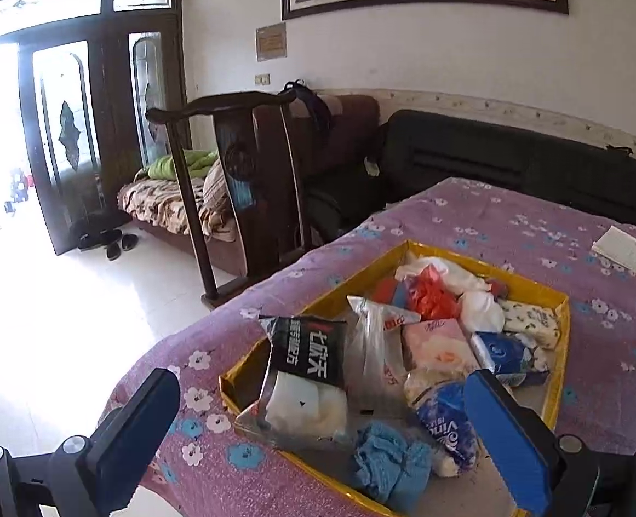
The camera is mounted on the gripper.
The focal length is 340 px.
closer one (the dark wooden chair near [242, 194], the surface at [48, 164]) ... dark wooden chair near [242, 194]
greater camera distance (the black-and-white packet near [304, 369], the pink tissue pack near [435, 345]) ... pink tissue pack
the blue knitted cloth near [390, 460] z-depth (inches) ... 7
estimated depth of the red bag near [427, 296] (inches) ... 13
depth to the yellow tray near [562, 342] (inches) ... 10
foreground pick, the blue tissue roll pack near [447, 424] vs the surface at [380, 93] ... blue tissue roll pack near [447, 424]
